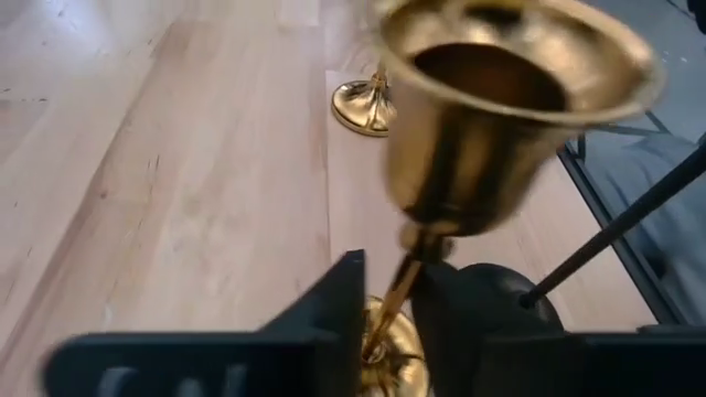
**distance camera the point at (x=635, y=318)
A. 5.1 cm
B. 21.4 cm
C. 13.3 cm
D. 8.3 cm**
B. 21.4 cm

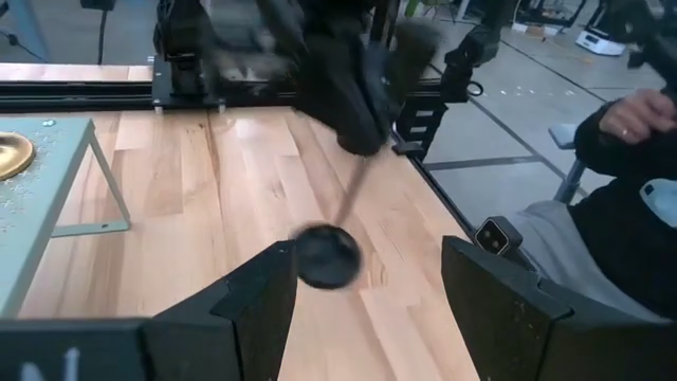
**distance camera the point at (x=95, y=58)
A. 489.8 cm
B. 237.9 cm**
B. 237.9 cm

